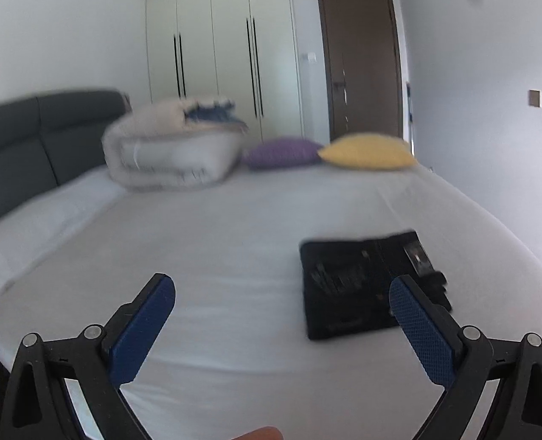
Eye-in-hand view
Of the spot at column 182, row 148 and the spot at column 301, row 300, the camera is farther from the spot at column 182, row 148.
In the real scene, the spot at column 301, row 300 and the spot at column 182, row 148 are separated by 97cm, point to point.
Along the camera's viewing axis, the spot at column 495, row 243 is 59cm out.
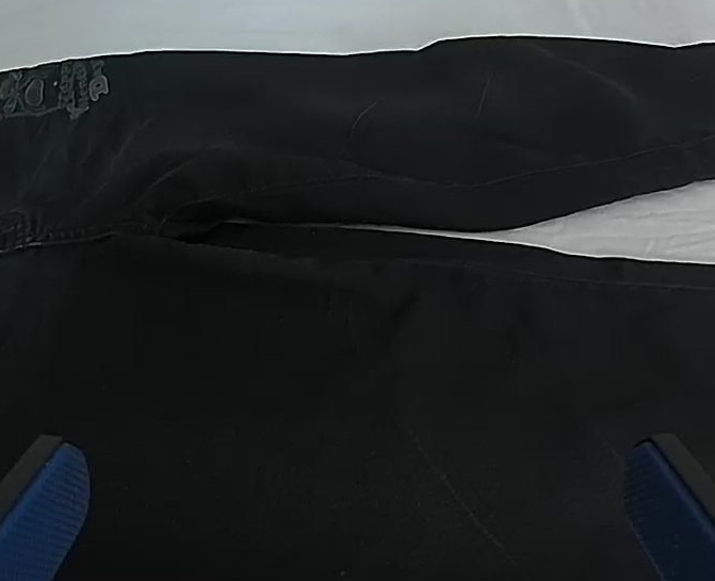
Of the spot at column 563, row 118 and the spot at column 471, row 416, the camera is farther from the spot at column 563, row 118.
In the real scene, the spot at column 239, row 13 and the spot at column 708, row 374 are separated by 50cm, point to point.
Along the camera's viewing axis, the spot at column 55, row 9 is 61cm out.
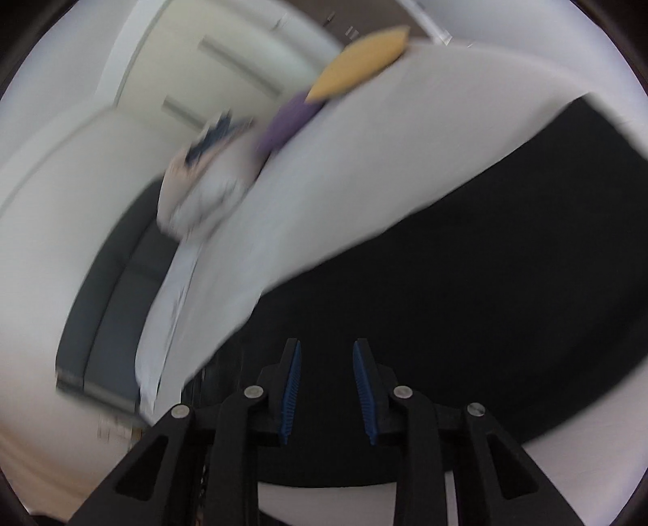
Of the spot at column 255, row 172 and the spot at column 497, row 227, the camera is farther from the spot at column 255, row 172.
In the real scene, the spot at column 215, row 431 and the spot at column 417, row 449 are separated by 6cm, point to point.
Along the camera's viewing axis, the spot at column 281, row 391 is 8cm out.
